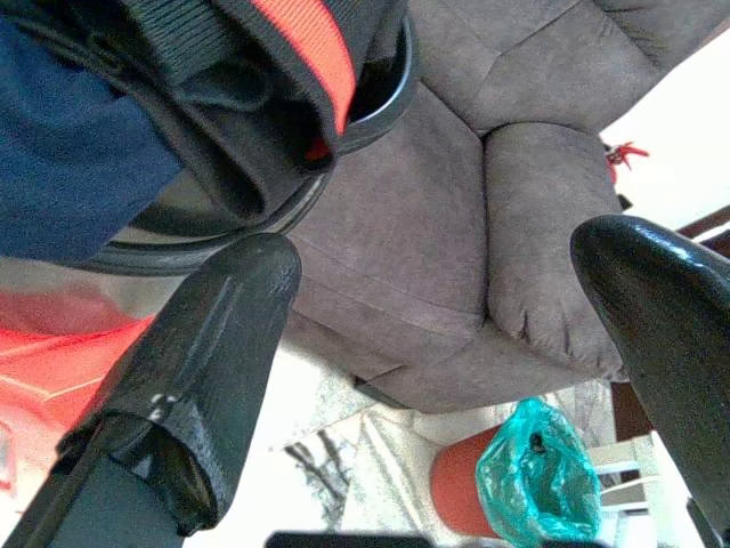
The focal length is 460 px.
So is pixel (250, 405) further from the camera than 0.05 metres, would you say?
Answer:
yes
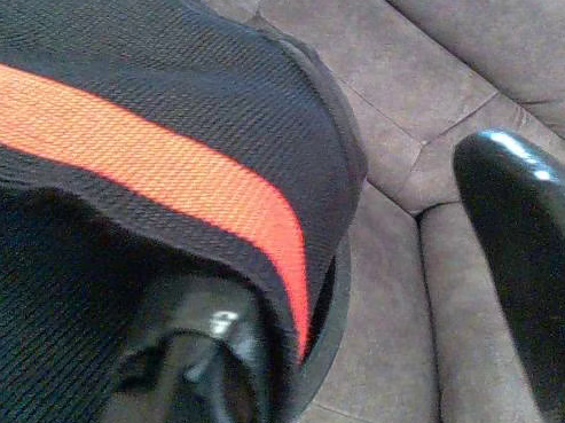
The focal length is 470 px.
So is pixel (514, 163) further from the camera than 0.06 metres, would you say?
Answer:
yes
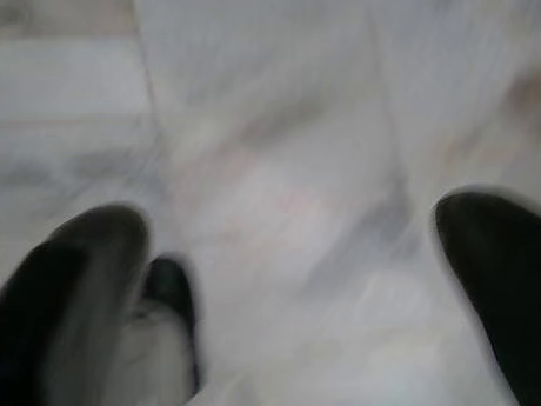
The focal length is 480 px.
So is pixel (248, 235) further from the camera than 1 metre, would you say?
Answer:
no
